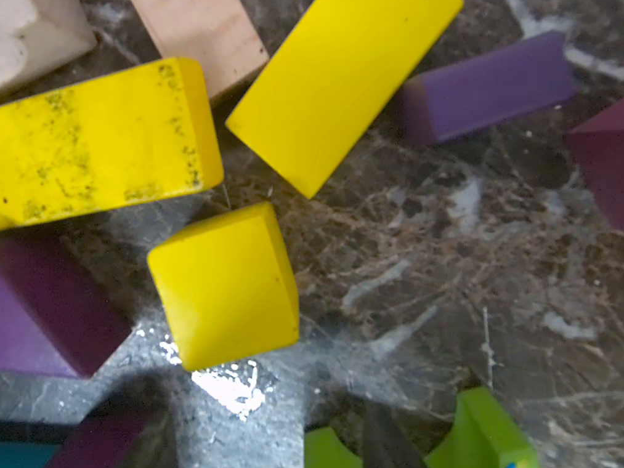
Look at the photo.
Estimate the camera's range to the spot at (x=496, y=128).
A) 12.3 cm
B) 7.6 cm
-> A)
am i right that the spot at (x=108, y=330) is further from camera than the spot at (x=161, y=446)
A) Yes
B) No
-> A)
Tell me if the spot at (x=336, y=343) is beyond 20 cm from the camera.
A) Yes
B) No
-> B)
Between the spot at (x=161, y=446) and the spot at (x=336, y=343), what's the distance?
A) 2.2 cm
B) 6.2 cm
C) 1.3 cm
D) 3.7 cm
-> B)
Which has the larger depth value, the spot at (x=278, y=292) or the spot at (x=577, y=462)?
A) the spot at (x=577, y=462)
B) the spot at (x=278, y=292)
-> A)
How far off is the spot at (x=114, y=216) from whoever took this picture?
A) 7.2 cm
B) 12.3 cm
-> B)
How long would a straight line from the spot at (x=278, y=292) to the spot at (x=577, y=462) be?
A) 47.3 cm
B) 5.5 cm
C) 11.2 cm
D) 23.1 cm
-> C)
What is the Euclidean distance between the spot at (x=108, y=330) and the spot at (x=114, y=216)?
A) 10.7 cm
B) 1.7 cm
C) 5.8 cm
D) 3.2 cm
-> D)
